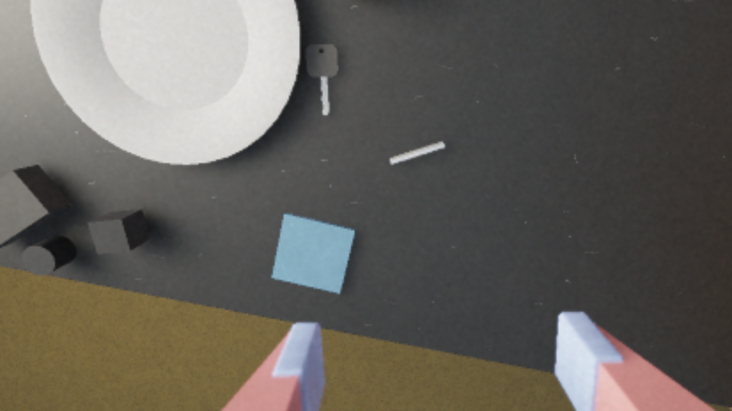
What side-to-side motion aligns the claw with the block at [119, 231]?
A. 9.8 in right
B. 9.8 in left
B. 9.8 in left
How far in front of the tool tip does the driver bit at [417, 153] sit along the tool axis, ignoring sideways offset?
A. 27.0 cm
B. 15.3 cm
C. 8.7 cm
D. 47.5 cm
A. 27.0 cm
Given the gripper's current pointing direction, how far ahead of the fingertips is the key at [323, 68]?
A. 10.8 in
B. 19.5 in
A. 10.8 in
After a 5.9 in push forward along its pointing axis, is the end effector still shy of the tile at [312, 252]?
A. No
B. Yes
B. Yes
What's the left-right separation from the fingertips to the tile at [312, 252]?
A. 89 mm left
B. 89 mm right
A. 89 mm left
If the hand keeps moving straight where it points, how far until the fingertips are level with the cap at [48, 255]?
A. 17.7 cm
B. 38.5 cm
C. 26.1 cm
C. 26.1 cm
